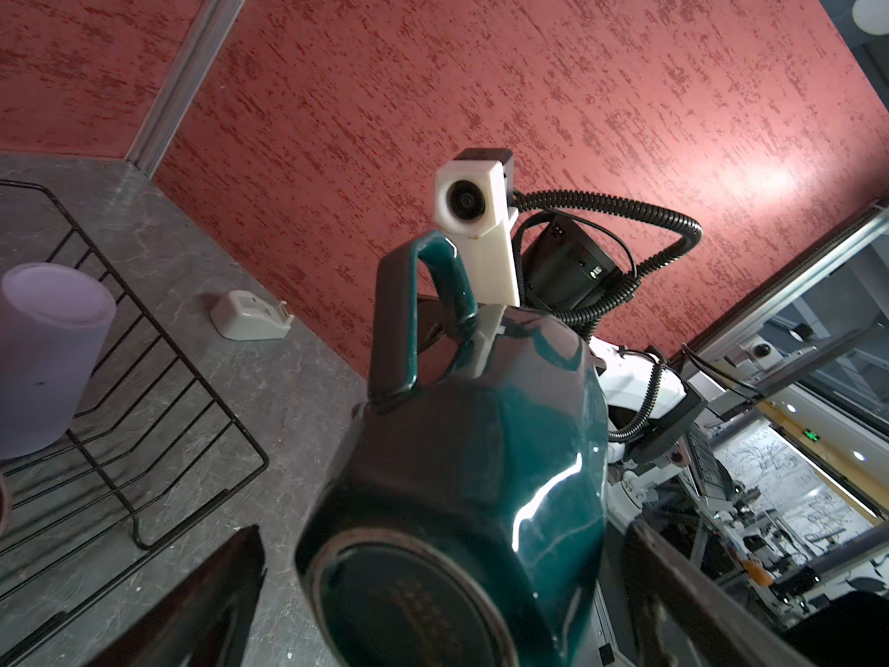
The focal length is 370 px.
how much distance between gripper fingers and the lilac tumbler
0.337m

tool tip to the glossy teal ceramic mug, distance please
0.028m

